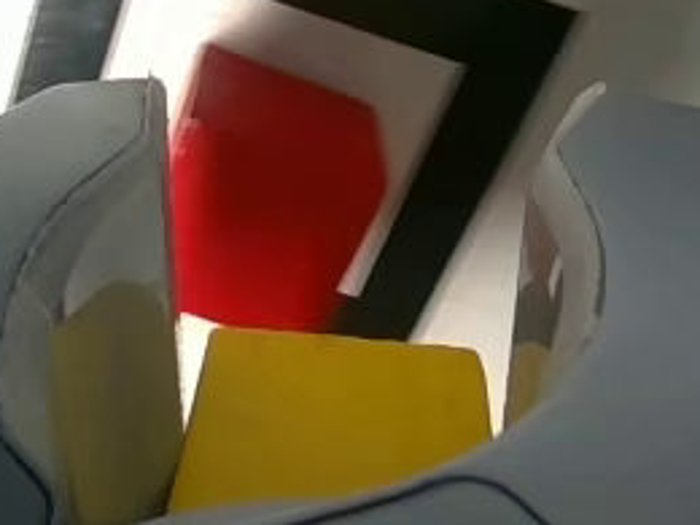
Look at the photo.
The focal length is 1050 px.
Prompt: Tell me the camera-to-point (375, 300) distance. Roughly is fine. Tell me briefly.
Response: Looks like 25 cm.

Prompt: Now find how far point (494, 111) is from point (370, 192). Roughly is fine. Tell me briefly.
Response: Approximately 5 cm.

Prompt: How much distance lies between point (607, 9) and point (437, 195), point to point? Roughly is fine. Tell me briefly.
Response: About 5 cm, straight-line.

